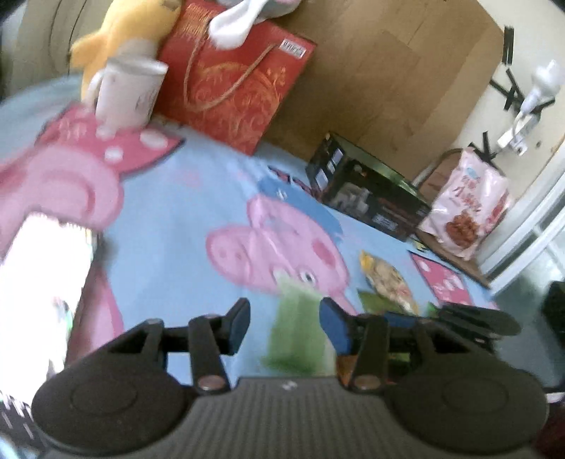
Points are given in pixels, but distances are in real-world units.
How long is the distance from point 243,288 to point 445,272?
0.43 m

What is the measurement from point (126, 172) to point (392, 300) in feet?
1.04

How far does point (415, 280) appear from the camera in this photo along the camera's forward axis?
0.36 m

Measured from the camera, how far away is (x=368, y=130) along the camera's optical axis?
1.569 ft

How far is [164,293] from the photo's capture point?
166 millimetres

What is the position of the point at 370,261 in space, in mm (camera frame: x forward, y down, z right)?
(295, 22, 94)

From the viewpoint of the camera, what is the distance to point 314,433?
4.1cm

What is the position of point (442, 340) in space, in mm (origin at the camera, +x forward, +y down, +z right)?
(76, 34, 54)

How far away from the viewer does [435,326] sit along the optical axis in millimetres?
87

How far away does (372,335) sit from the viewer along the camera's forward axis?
0.280ft

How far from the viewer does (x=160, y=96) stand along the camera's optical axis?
1.036ft

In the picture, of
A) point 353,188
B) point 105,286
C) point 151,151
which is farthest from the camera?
point 353,188

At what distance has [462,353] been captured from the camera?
0.07 m

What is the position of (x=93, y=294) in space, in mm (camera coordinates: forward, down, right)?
(134, 34, -127)

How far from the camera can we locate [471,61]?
0.35 m

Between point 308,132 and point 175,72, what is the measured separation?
276mm

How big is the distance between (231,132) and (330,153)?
0.15 m

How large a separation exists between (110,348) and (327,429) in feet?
0.23

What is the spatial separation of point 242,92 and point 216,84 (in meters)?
0.04

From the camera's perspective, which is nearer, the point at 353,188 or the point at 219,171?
the point at 219,171

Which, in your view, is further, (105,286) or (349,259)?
(349,259)

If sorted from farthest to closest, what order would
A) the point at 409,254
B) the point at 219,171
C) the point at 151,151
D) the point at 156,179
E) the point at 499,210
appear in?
the point at 499,210 → the point at 409,254 → the point at 219,171 → the point at 151,151 → the point at 156,179

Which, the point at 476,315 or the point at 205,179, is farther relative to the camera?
the point at 205,179
